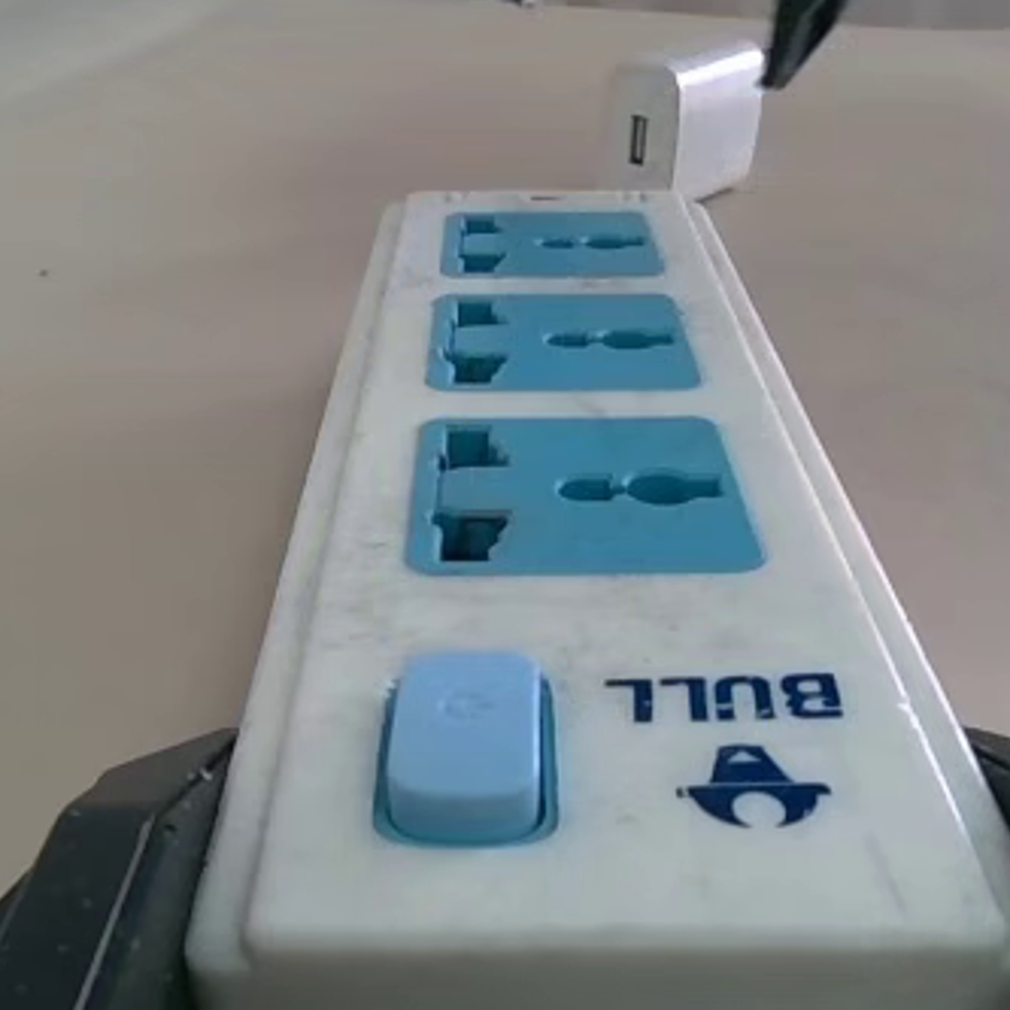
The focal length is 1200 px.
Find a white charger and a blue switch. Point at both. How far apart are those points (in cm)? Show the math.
White charger: at (683, 110), depth ≈ 28.2 cm
Blue switch: at (465, 777), depth ≈ 8.2 cm
Difference across the image ≈ 15.1 cm
Depth difference = 28.2 − 8.2 = 20.0 cm
Distance = √(difference across the image² + depth difference²) = √(15.1² + 20.0²) = 25.1 cm
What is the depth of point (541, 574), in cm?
10.8
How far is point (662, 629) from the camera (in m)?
0.10
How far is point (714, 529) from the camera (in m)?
0.11
